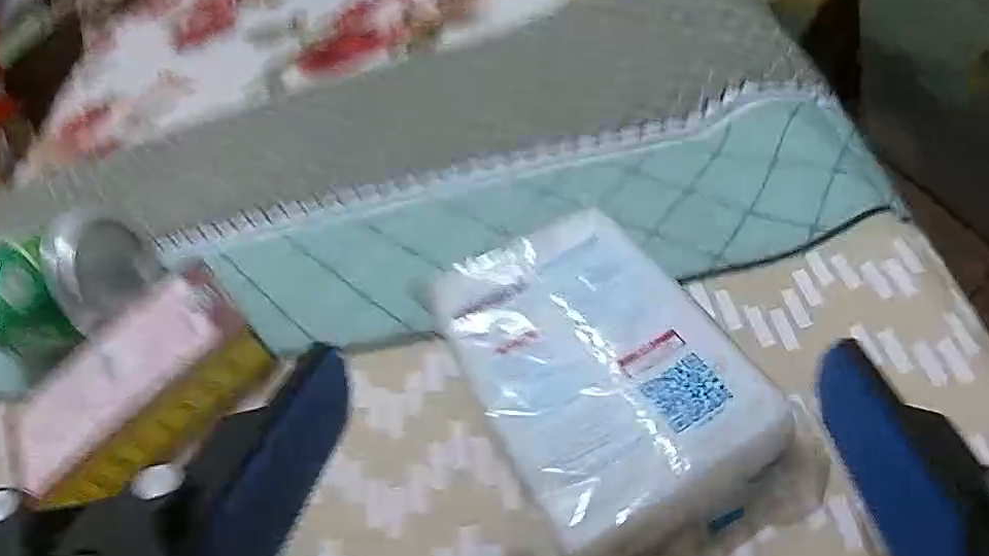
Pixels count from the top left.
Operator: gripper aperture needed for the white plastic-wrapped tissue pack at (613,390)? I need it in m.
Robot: about 0.062 meters
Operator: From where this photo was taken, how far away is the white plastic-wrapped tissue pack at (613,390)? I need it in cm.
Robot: about 14.7 centimeters
